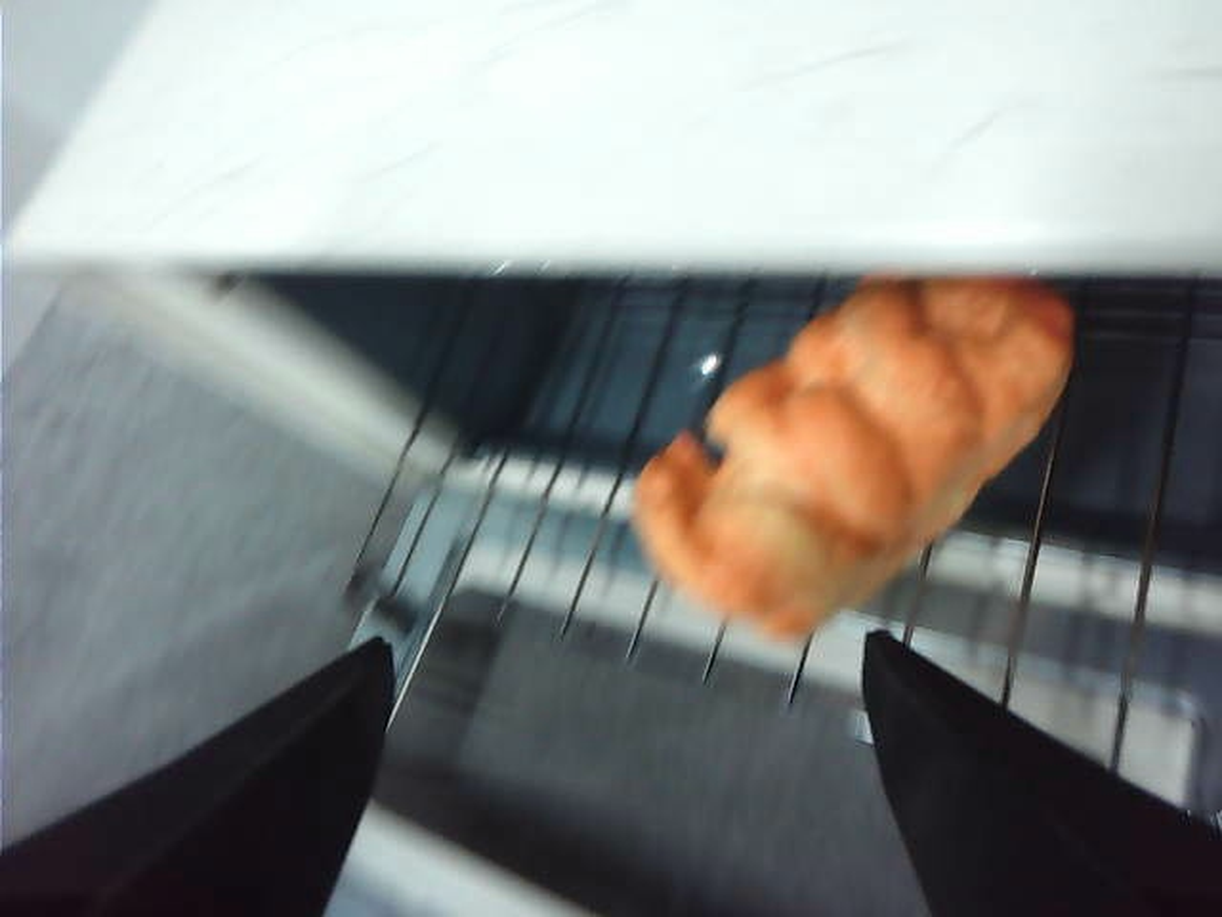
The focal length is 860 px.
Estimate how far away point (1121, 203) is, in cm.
9.0
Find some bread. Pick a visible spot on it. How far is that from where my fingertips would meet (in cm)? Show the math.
Where the fingertips would meet: pixel (633, 662), depth ≈ 12.3 cm
Bread: pixel (860, 449), depth ≈ 18.0 cm
Ahead = object depth − fingertip depth = 18.0 − 12.3 = 5.7 cm
Right of the fingertips ≈ 4.8 cm
Down from the fingertips ≈ -3.1 cm
Total distance = √(ahead² + right² + down²) = √(5.7² + 4.8² + (-3.1)²) = 8.1 cm
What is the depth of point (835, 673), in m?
0.282
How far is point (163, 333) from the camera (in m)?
0.248
